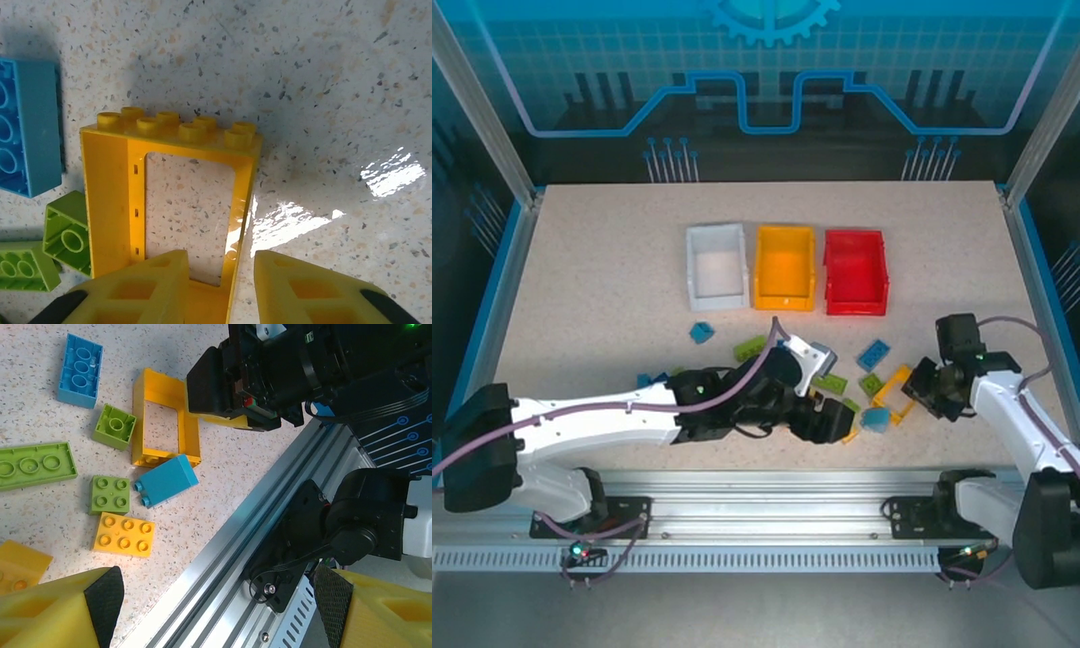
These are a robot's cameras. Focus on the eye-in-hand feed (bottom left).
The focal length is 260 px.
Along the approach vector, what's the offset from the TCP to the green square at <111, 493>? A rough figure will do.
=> 0.13 metres forward.
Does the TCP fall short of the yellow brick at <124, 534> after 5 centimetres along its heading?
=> yes
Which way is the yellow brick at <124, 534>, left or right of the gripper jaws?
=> That's left.
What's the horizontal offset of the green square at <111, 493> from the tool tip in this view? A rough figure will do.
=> For the green square at <111, 493>: 0.10 metres to the left.
